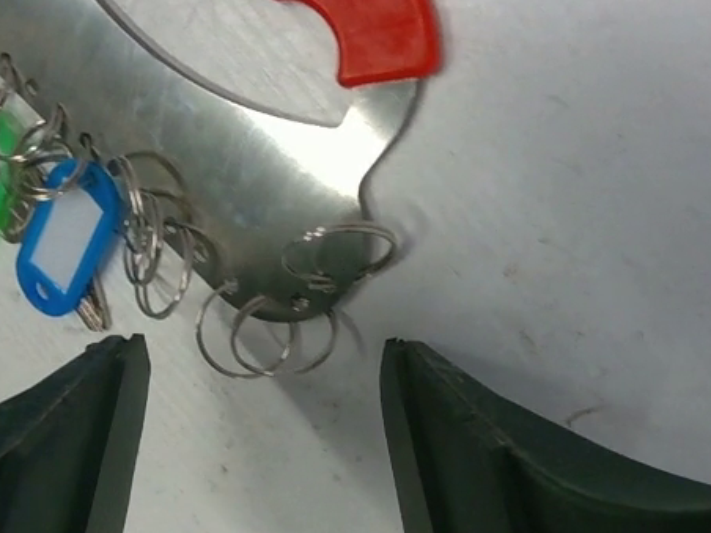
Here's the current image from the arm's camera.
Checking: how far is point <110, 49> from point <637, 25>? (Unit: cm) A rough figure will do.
11 cm
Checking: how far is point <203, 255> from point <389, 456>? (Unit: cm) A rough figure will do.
6 cm
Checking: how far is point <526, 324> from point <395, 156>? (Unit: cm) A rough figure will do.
4 cm
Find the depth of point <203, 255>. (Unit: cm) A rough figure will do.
16 cm
